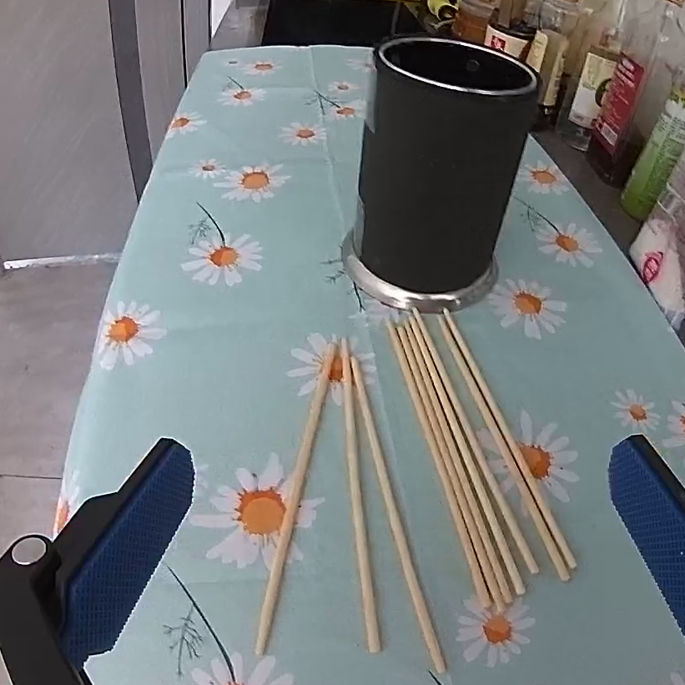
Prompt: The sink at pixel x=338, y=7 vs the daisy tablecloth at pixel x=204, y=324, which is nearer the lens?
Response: the daisy tablecloth

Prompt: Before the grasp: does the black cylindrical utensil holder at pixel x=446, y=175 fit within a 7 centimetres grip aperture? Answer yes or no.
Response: no

